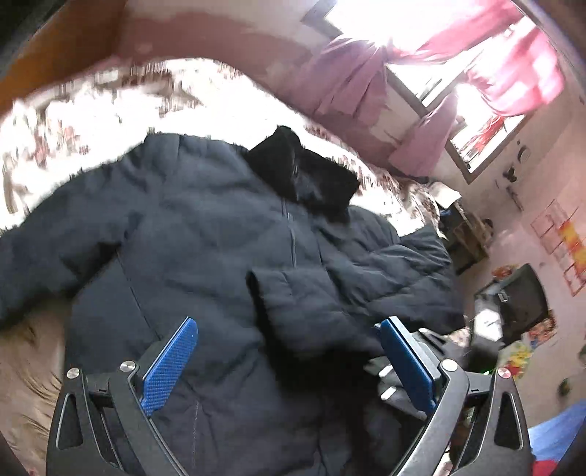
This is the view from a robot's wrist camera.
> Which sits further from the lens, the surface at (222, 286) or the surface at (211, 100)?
the surface at (211, 100)
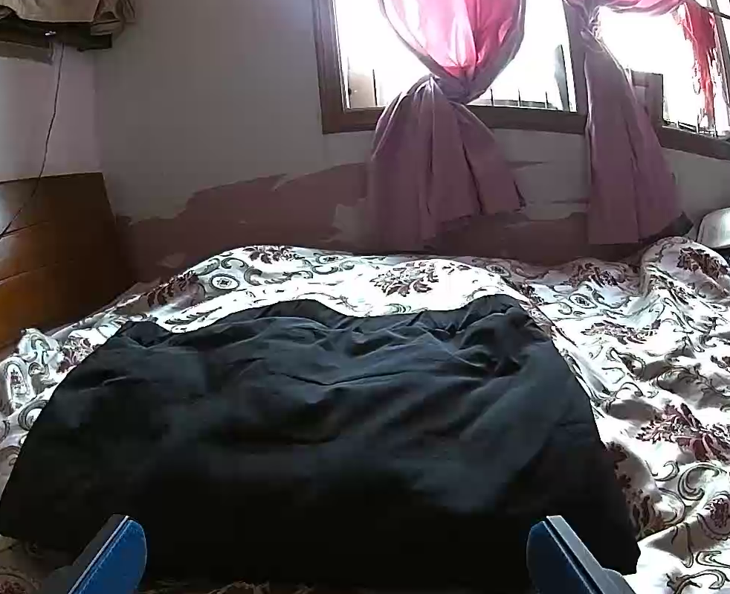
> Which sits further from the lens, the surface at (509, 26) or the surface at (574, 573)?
the surface at (509, 26)
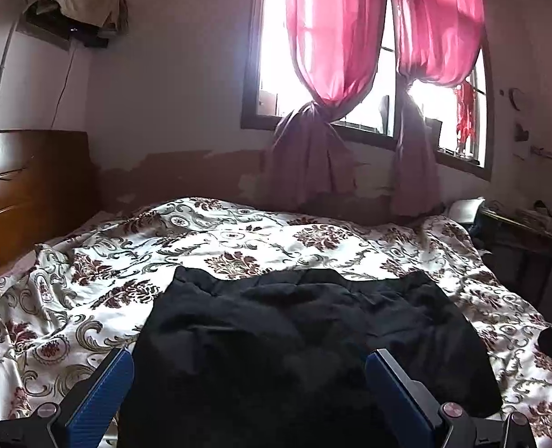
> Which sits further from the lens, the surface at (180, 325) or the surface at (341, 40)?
the surface at (341, 40)
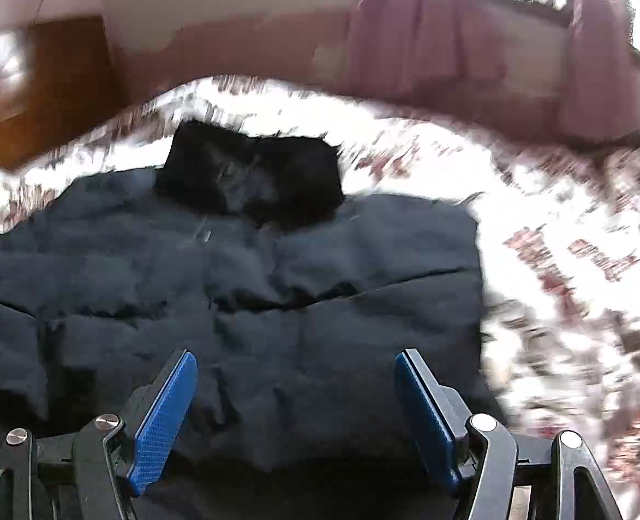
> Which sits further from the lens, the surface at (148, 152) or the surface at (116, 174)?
the surface at (148, 152)
